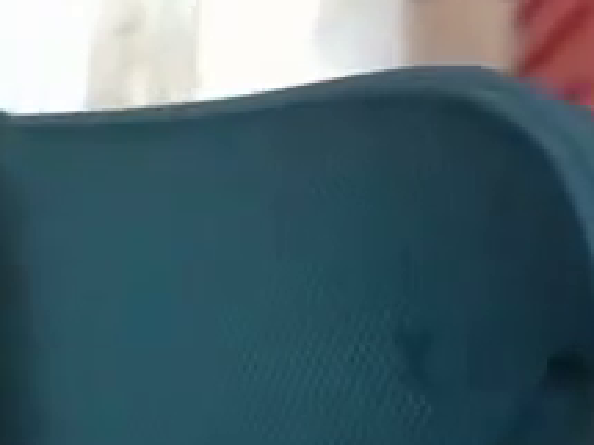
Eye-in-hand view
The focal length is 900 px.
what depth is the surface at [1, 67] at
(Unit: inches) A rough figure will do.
16 inches
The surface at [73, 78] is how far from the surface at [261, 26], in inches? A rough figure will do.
3 inches
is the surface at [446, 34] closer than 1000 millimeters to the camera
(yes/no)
yes
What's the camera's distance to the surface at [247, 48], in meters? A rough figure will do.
0.42 meters
